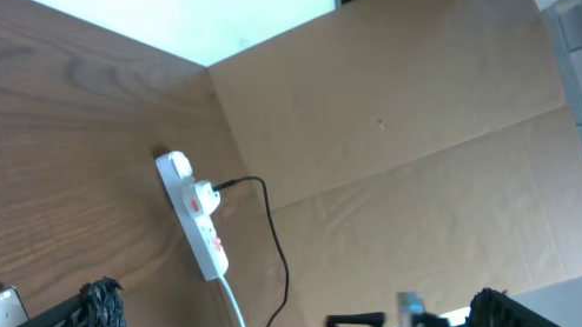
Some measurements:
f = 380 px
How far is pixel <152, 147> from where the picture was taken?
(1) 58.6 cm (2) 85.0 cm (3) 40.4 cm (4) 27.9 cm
(1)
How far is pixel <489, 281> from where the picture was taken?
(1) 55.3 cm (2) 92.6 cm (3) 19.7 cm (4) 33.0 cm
(2)
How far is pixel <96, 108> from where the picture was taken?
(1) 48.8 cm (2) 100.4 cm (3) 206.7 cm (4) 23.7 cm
(1)
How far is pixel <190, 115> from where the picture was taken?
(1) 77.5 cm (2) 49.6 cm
(1)
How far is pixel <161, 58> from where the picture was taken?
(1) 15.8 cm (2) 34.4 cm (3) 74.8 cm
(3)
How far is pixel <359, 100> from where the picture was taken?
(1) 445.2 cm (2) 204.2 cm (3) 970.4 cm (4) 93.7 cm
(4)
